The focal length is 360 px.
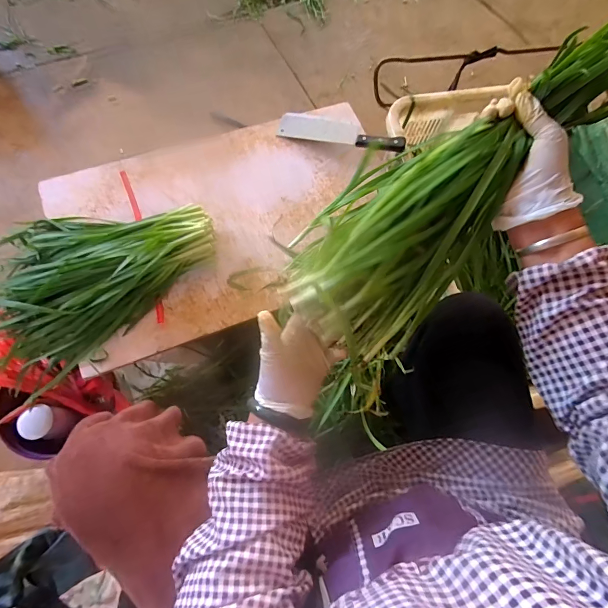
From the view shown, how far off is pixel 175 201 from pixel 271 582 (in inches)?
25.24

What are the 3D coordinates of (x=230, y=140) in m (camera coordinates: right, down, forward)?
(-0.157, -0.350, 0.772)

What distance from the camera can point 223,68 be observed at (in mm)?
1223

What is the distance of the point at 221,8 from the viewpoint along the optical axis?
1311mm

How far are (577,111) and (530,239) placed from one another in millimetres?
136

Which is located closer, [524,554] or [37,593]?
[524,554]

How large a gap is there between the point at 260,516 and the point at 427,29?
5.821ft

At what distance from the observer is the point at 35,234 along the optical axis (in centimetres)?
66.3

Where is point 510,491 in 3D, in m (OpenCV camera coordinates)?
(0.251, 0.229, 0.440)

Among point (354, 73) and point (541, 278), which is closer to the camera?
point (541, 278)

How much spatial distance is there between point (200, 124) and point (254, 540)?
1139 mm

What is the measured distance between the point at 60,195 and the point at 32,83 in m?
0.83

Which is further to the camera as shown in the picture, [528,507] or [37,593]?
[37,593]

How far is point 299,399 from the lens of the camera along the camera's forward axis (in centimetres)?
41.8

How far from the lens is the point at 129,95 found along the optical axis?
3.964 feet

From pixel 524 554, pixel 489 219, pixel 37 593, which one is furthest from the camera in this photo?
pixel 37 593

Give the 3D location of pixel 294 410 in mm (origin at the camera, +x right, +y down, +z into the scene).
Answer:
(-11, 120, 407)

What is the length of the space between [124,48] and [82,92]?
0.23m

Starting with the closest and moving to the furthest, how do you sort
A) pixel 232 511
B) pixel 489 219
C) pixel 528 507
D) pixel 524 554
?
pixel 524 554
pixel 232 511
pixel 489 219
pixel 528 507

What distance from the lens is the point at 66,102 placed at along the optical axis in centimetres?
119.0

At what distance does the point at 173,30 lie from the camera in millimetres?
1260

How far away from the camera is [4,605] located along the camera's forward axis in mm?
724

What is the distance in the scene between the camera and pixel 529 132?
0.36m
